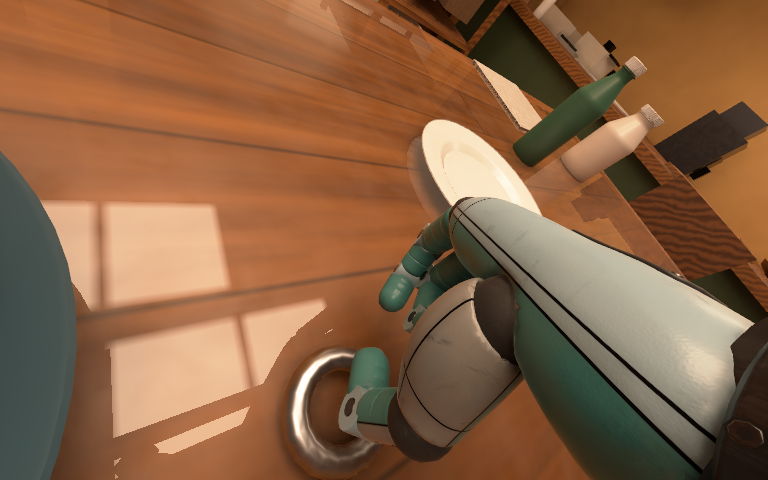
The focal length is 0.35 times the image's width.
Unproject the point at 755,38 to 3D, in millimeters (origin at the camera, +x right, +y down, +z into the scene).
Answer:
(3277, -1777, 2579)

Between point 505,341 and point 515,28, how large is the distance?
9.691ft

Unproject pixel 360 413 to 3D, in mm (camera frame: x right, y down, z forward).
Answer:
(-10, 76, 129)

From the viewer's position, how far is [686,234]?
4.412ft

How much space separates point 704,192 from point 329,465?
420.3 centimetres

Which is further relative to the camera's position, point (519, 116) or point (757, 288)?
point (757, 288)

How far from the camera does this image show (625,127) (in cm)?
74.7

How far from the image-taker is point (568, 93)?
2.043 metres

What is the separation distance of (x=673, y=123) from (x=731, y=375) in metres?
4.319

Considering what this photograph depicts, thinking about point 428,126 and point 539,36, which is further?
point 539,36

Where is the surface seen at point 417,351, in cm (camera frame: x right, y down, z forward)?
(1.1, 3.6, 9.4)

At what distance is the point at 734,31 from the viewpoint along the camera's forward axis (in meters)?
2.665

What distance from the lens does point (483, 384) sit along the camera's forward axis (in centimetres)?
8.3

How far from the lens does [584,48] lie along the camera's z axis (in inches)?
106.46

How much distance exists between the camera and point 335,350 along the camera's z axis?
186mm

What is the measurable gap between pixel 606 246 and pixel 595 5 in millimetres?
4958

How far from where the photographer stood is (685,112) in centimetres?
292.6

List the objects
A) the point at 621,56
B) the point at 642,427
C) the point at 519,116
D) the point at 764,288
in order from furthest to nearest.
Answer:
1. the point at 621,56
2. the point at 764,288
3. the point at 519,116
4. the point at 642,427

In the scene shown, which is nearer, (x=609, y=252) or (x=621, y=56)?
(x=609, y=252)

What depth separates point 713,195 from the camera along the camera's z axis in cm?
281.6

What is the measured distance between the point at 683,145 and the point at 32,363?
3787 mm

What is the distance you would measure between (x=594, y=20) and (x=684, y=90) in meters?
1.318

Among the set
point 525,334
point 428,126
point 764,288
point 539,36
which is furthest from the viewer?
point 539,36
